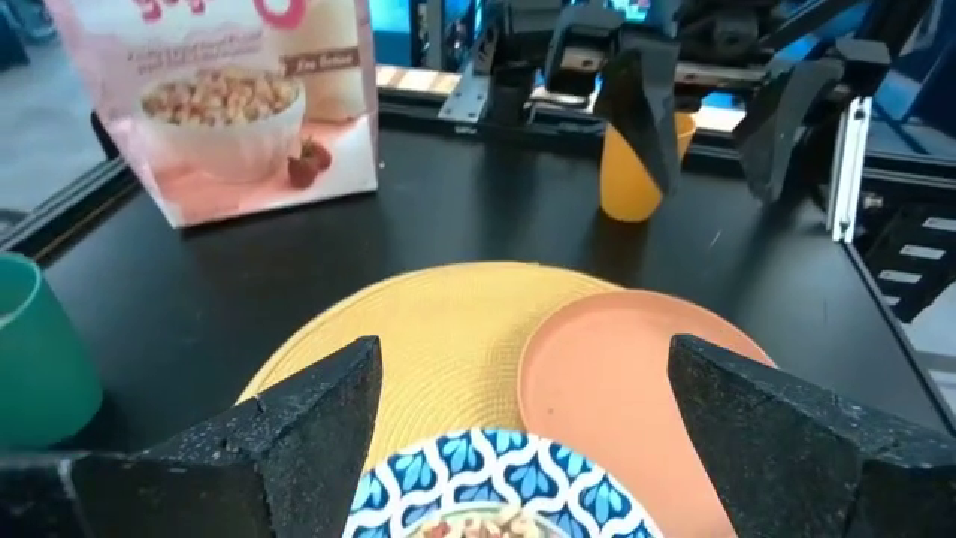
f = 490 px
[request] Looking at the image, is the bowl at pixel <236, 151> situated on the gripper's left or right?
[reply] left
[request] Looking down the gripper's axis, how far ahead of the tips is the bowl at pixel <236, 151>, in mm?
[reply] 347 mm
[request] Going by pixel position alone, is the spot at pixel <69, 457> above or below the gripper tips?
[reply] below
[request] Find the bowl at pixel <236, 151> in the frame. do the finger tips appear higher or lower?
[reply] lower
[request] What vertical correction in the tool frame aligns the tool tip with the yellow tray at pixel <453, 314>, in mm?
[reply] 108 mm down
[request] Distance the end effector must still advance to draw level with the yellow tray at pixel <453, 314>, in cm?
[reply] 25.8 cm
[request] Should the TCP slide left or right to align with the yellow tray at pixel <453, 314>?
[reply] left
